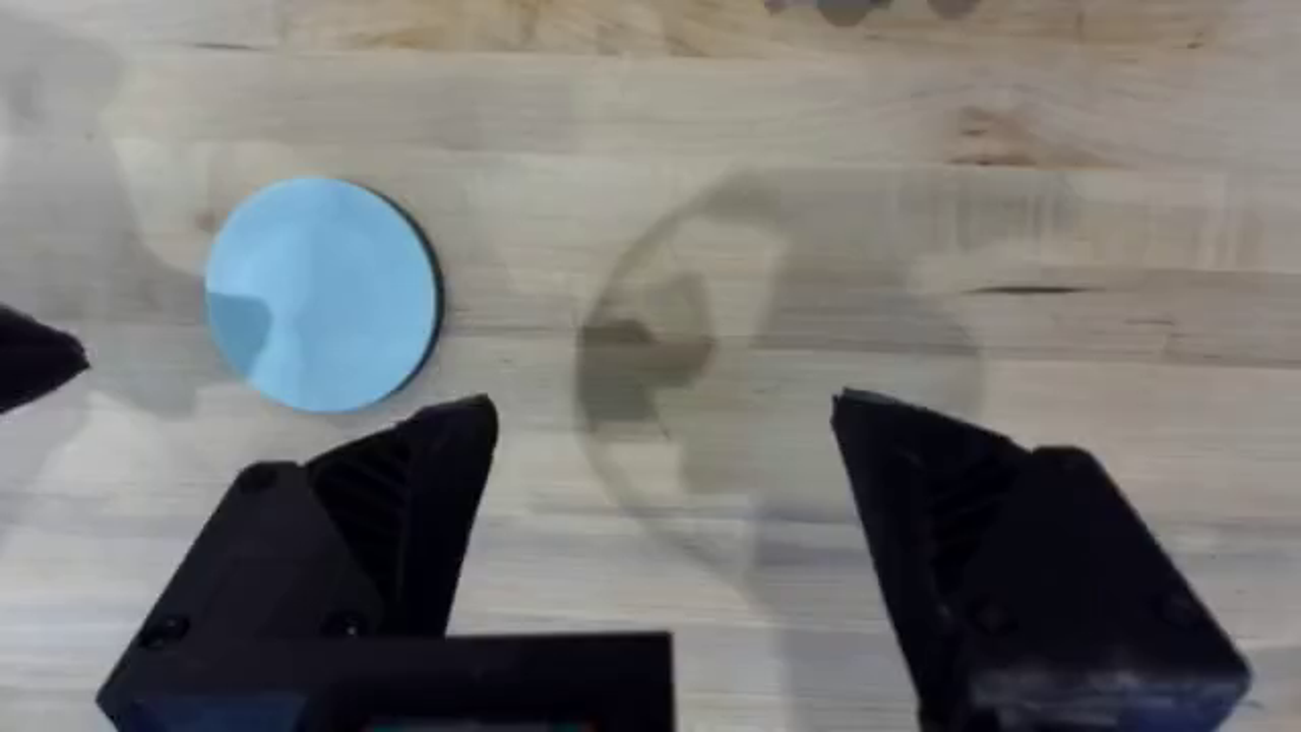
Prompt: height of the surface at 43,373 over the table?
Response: 0.123m.

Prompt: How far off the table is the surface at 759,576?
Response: 0.000m.

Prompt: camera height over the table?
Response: 0.366m.

